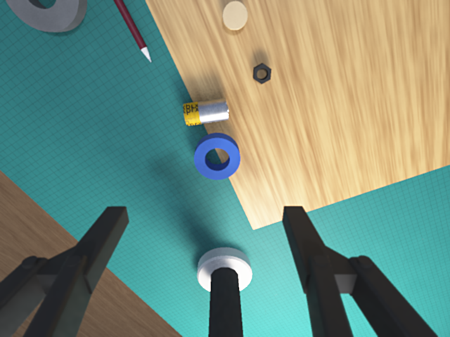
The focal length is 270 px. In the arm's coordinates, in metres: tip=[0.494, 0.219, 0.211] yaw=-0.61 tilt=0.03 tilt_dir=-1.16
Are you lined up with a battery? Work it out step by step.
Battery: at (206, 111)
Going straight down, the gripper lands at: (212, 107)
Error right in the image ≈ -0.007 m
Error up in the image ≈ -0.004 m
Image right, in the arm's axes = (cos(yaw), sin(yaw)) = (cos(-0.61), sin(-0.61)) = (0.820, -0.573)
Image up, in the arm's axes = (-sin(yaw), cos(yaw)) = (0.573, 0.820)
Move = error right × image right + error up × image up = -0.007 × (0.820, -0.573) + (-0.004) × (0.573, 0.820) = (-0.008, 0.001) m
Target = tip + move = (0.494, 0.219) + (-0.008, 0.001) = (0.486, 0.220) m
Distance to move = √((-0.008)² + 0.001²) = 0.008 m
Lined up (within 0.02 m)? 0.008 < 0.02, so yes
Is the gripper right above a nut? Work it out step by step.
Nut: at (267, 76)
Going straight down, the gripper lands at: (212, 107)
Error right in the image ≈ 0.063 m
Error up in the image ≈ 0.033 m
Image right, in the arm's axes = (cos(yaw), sin(yaw)) = (cos(-0.61), sin(-0.61)) = (0.820, -0.573)
Image up, in the arm's axes = (-sin(yaw), cos(yaw)) = (0.573, 0.820)
Move = error right × image right + error up × image up = 0.063 × (0.820, -0.573) + 0.033 × (0.573, 0.820) = (0.071, -0.009) m
Target = tip + move = (0.494, 0.219) + (0.071, -0.009) = (0.565, 0.210) m
Distance to move = √(0.071² + (-0.009)²) = 0.072 m
Lined up (within 0.02 m)? 0.072 ≥ 0.02, so no
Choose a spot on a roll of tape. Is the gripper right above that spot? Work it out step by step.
Roll of tape: at (213, 168)
Going straight down, the gripper lands at: (212, 107)
Error right in the image ≈ -0.001 m
Error up in the image ≈ -0.082 m
Image right, in the arm's axes = (cos(yaw), sin(yaw)) = (cos(-0.61), sin(-0.61)) = (0.820, -0.573)
Image up, in the arm's axes = (-sin(yaw), cos(yaw)) = (0.573, 0.820)
Move = error right × image right + error up × image up = -0.001 × (0.820, -0.573) + (-0.082) × (0.573, 0.820) = (-0.048, -0.067) m
Target = tip + move = (0.494, 0.219) + (-0.048, -0.067) = (0.446, 0.152) m
Distance to move = √((-0.048)² + (-0.067)²) = 0.082 m
Lined up (within 0.02 m)? 0.082 ≥ 0.02, so no
